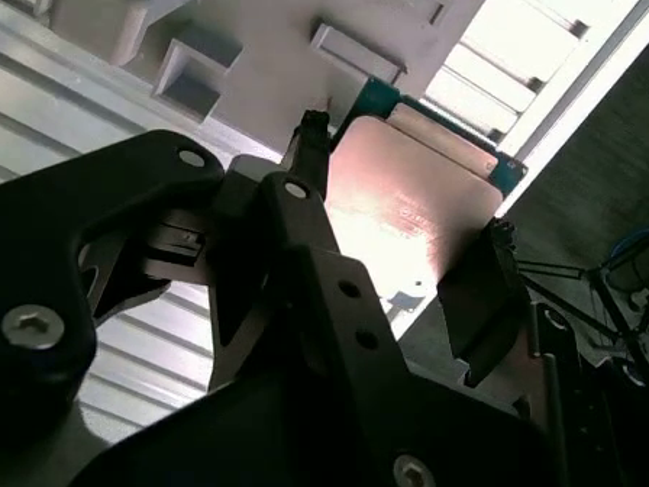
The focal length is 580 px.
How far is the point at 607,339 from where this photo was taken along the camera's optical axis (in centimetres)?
113.3

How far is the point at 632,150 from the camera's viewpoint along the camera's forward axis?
1.249 meters

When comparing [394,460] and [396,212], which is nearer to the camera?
[394,460]

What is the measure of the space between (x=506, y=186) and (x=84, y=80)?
30.9cm

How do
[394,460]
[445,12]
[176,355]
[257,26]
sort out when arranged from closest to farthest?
1. [394,460]
2. [445,12]
3. [257,26]
4. [176,355]

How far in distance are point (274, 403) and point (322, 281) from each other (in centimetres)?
1.9

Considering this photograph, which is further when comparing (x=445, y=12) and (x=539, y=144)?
(x=539, y=144)

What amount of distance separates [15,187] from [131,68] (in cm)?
30.2

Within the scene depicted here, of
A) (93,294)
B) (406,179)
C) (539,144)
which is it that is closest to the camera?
(93,294)

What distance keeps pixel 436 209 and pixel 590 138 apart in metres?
1.258

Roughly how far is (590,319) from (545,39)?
936mm

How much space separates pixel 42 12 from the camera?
305 millimetres

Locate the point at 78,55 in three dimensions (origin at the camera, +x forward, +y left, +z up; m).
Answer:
(0.360, 0.151, 0.116)

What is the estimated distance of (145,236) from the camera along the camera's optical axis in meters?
0.101

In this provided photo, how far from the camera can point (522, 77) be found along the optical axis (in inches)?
13.70

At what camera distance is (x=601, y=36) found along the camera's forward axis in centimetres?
33.0

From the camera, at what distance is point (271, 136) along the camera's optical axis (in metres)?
0.373

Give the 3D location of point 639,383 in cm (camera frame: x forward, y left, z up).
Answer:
(10.6, -6.0, -2.7)

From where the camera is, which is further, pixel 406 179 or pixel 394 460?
pixel 406 179

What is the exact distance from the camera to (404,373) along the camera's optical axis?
76 mm

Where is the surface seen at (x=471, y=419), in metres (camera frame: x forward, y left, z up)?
(0.083, -0.022, -0.026)

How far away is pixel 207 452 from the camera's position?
64 mm
